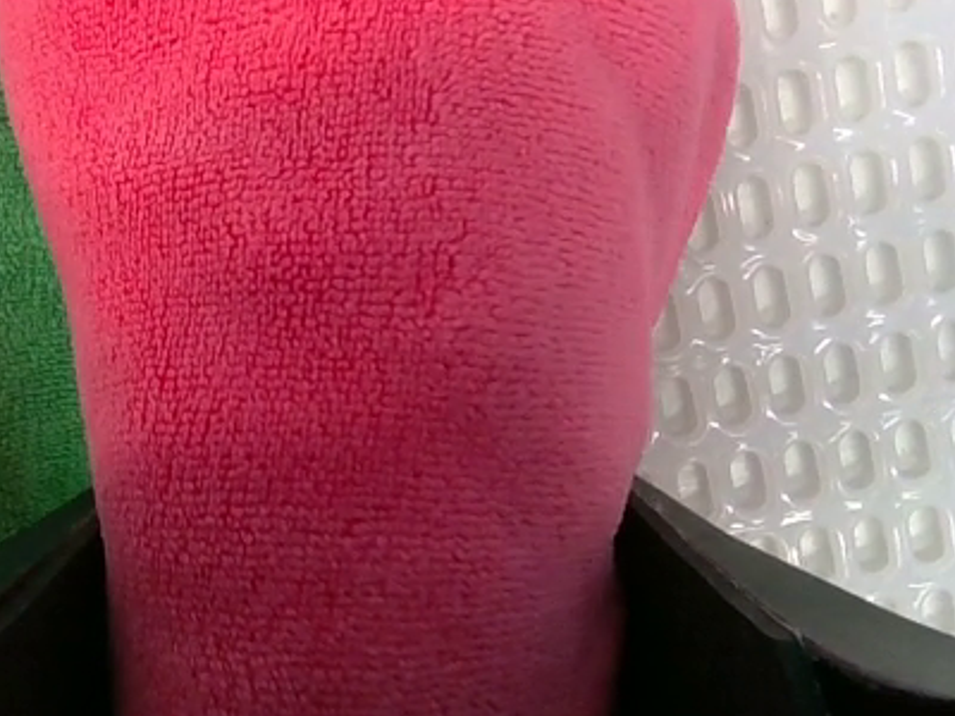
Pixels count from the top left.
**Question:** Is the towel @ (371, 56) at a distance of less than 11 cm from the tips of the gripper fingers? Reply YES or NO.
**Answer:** YES

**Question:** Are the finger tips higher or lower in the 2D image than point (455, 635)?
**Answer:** higher

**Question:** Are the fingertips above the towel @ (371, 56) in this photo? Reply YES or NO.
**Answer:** NO

